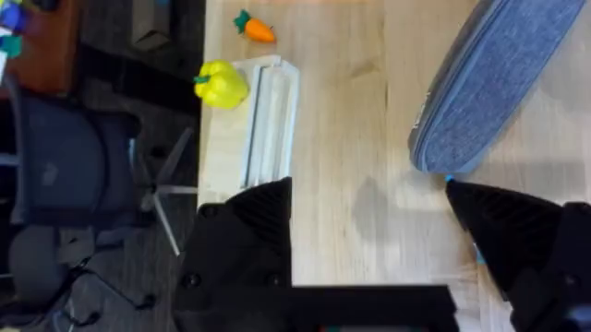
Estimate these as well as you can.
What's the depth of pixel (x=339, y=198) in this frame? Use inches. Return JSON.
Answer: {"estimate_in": 17.3}
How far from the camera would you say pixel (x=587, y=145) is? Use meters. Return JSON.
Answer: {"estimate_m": 0.317}
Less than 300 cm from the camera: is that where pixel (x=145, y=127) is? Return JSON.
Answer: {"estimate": true}
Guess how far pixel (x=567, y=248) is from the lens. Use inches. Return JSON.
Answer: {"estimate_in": 4.3}
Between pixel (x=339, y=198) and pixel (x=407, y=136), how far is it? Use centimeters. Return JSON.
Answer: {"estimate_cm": 11.5}
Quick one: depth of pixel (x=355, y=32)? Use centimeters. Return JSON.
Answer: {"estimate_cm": 44.8}
